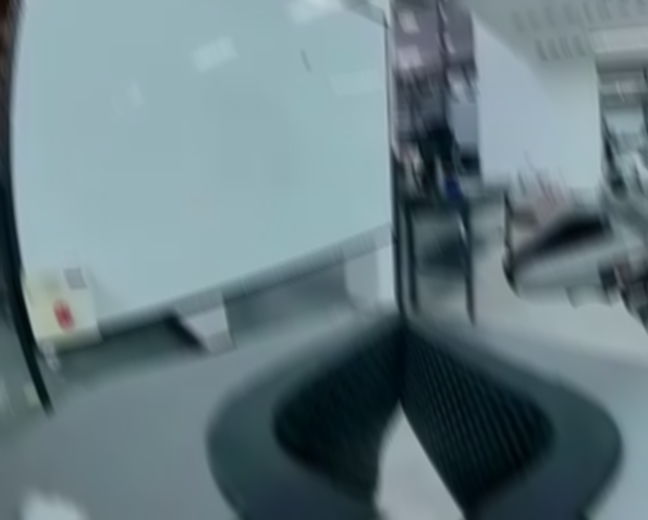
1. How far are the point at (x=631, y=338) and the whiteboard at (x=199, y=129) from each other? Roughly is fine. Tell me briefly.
Straight line: 2.4 m.
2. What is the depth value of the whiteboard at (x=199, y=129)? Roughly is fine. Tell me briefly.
Close to 0.7 m.
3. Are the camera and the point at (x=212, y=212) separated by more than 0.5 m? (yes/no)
Yes.
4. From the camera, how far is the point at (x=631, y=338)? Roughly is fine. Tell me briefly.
Approximately 1.6 m.
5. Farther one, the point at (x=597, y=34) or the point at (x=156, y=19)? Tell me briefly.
The point at (x=597, y=34).
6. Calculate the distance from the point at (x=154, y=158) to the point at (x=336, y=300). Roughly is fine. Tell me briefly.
Somewhere around 1.6 m.
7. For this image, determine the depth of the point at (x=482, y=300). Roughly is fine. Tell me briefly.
About 2.4 m.
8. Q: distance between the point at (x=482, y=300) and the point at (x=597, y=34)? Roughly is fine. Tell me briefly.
About 3.6 m.
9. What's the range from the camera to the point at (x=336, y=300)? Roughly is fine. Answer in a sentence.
It's roughly 2.1 m from the lens.
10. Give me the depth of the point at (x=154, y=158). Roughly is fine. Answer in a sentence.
The depth is 0.7 m.
